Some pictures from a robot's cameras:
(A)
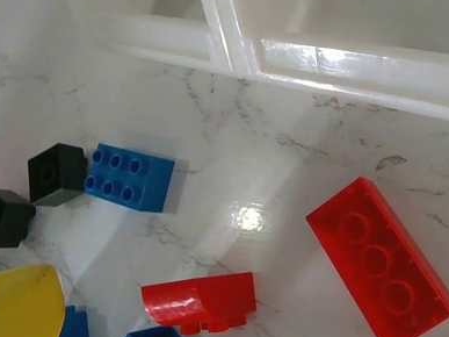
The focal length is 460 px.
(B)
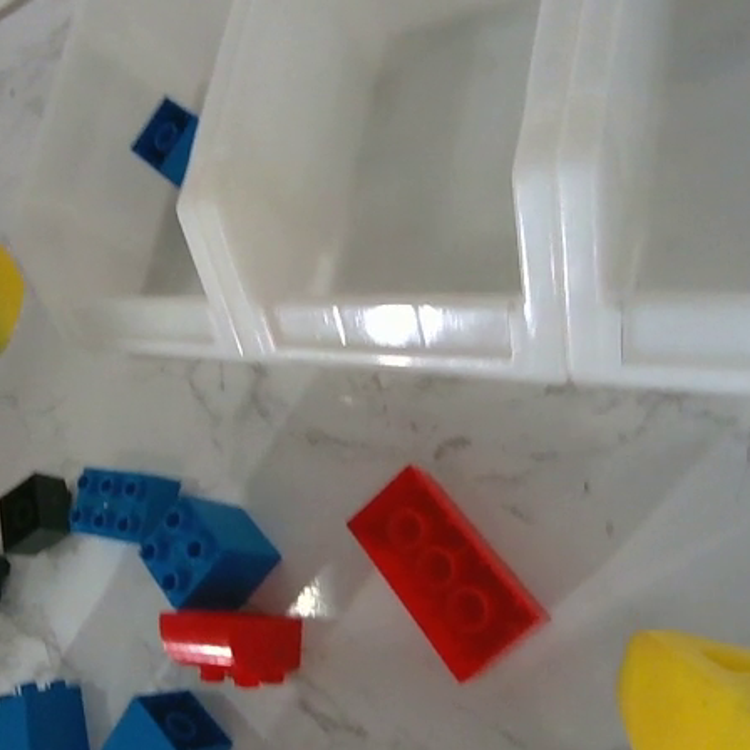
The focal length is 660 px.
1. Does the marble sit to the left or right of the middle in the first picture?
Left.
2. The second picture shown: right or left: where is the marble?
Right.
